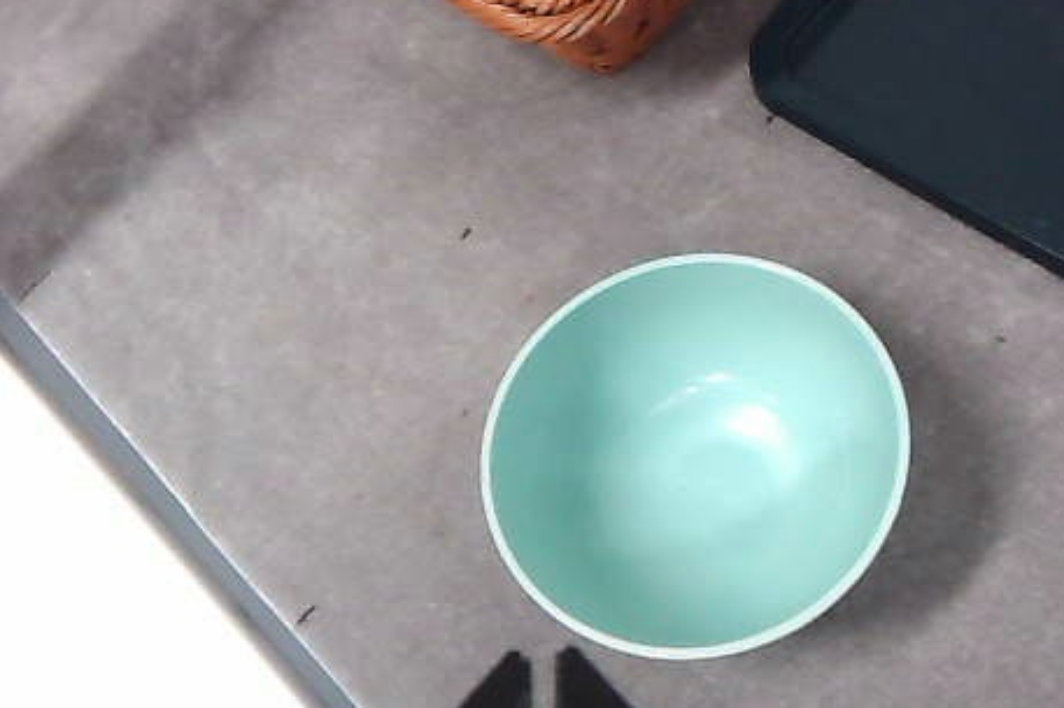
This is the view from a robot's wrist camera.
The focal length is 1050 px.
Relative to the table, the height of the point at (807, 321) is 3.0 centimeters.
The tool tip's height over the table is 20.7 centimeters.
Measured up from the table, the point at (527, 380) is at 3.8 centimeters.
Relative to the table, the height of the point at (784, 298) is 3.5 centimeters.
